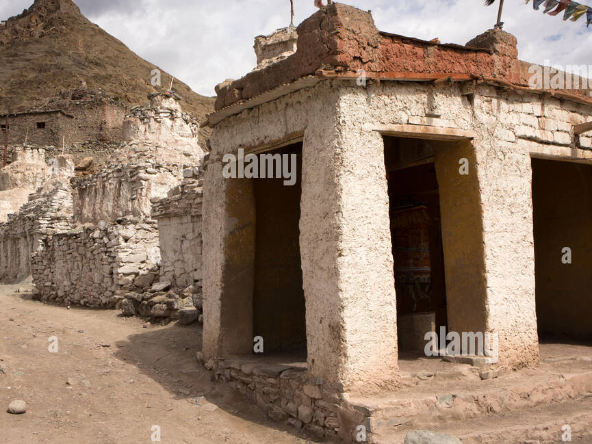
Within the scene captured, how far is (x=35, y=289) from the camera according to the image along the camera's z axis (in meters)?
15.0

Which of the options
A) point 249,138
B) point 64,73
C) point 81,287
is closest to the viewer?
point 249,138

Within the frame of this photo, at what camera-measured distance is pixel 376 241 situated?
5.28 meters

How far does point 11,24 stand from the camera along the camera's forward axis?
68858 millimetres

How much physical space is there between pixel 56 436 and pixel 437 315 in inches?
208

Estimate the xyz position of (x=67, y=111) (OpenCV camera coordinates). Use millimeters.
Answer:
(-18253, -8847, 42019)

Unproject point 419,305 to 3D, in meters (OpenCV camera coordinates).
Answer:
(1.70, 1.15, 7.76)

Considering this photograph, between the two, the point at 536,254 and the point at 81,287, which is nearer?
the point at 536,254

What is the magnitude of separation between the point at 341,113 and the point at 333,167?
21.0 inches

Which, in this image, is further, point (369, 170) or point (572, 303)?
point (572, 303)

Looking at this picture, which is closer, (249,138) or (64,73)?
(249,138)

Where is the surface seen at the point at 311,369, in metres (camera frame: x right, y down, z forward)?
(0.14, 1.45, 5.46)

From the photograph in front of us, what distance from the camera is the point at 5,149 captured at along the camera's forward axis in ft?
116

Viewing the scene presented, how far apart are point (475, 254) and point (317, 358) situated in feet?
6.82

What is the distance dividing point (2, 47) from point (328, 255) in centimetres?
7249

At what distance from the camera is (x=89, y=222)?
15034 mm

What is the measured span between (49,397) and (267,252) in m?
3.27

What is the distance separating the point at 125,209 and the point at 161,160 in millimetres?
1616

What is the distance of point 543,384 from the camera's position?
230 inches

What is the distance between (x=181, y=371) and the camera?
24.3 feet

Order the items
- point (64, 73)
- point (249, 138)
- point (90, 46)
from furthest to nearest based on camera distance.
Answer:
point (90, 46) → point (64, 73) → point (249, 138)

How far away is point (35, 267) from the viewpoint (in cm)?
1506

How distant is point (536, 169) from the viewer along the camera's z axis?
8.96 metres
